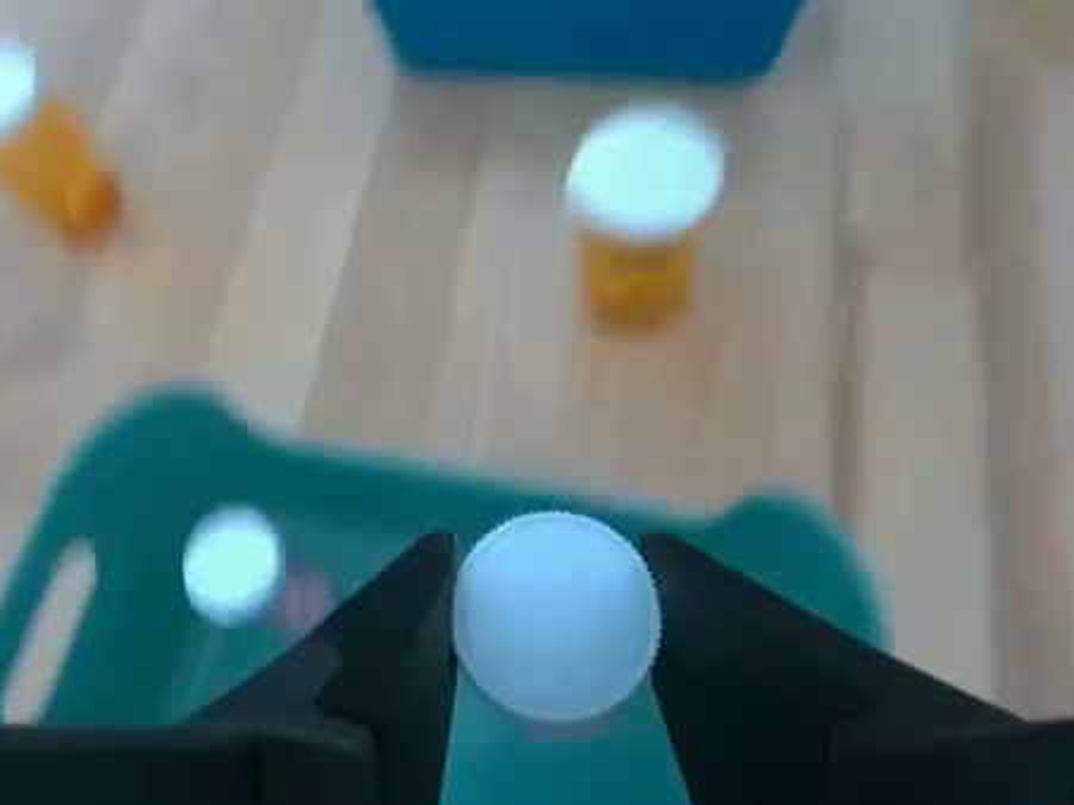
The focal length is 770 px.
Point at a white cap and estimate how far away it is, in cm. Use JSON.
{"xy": [558, 610], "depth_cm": 9.2}
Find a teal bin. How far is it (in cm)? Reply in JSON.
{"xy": [675, 39], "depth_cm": 29.9}
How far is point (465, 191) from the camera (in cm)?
31.6
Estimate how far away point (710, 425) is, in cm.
26.7
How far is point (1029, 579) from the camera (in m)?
0.24
